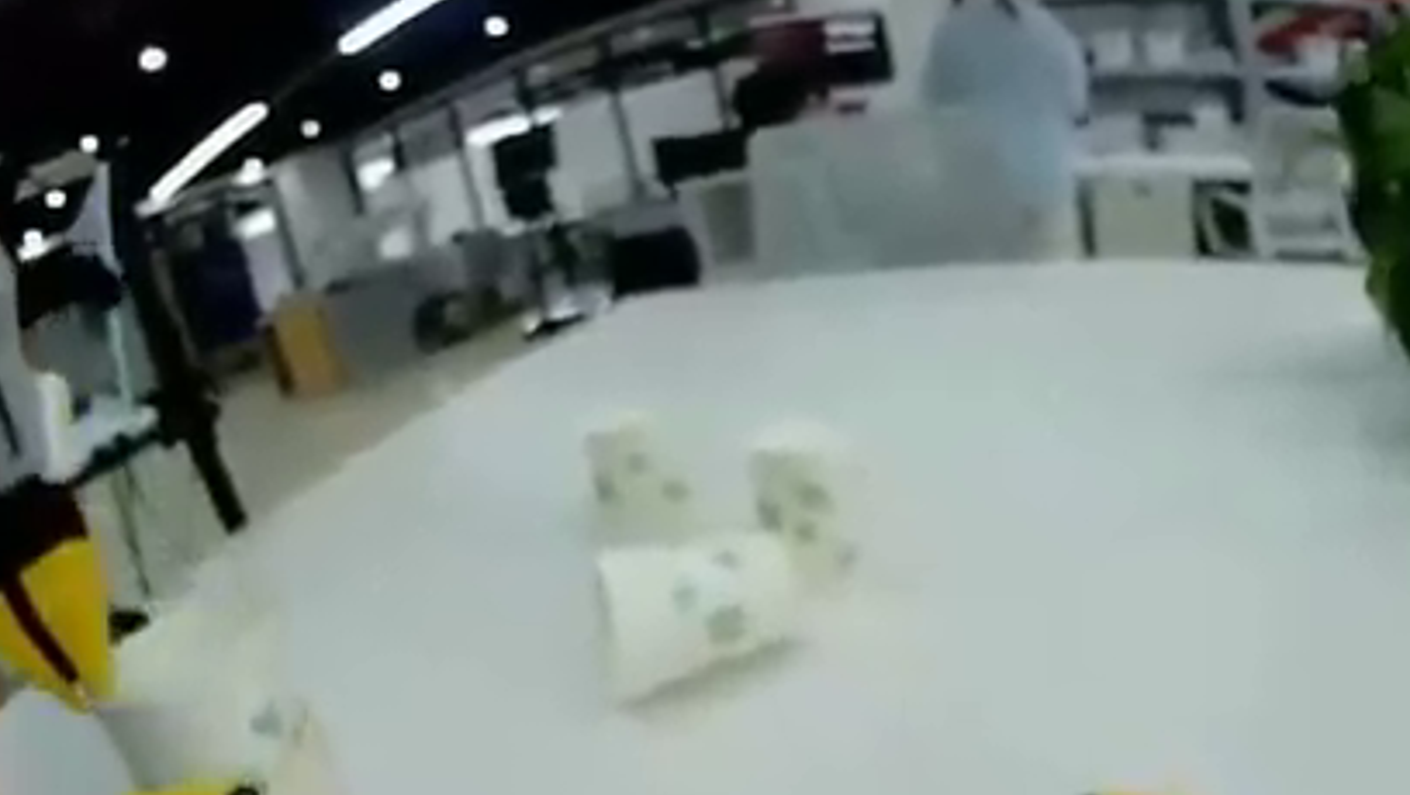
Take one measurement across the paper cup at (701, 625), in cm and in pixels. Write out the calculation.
Real size: about 5.5 cm
Opposite edges: (691, 543), (707, 670)
Size in pixels = sqrt((707 - 691)^2 + (670 - 543)^2) = 128 px
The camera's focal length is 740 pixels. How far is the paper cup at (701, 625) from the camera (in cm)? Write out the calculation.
Distance = focal length * real size / size in pixels = 740 * 5.5 / 128 = 31.8 cm
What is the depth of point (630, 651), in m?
0.290
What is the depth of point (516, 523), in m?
0.528
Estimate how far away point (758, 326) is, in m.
0.904
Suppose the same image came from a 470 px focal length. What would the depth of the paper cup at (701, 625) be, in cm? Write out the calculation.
Distance = focal length * real size / size in pixels = 470 * 5.5 / 128 = 20.2 cm
